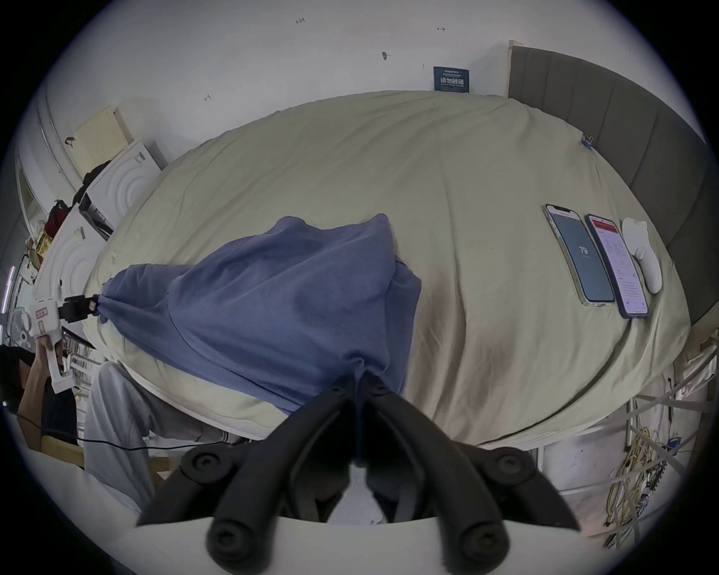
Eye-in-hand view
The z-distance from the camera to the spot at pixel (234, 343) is 17 cm.
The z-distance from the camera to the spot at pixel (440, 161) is 26 cm.
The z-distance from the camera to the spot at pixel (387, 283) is 17 cm.
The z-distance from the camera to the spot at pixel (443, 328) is 15 cm.
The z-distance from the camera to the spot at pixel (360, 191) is 25 cm.
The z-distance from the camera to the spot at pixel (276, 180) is 30 cm.
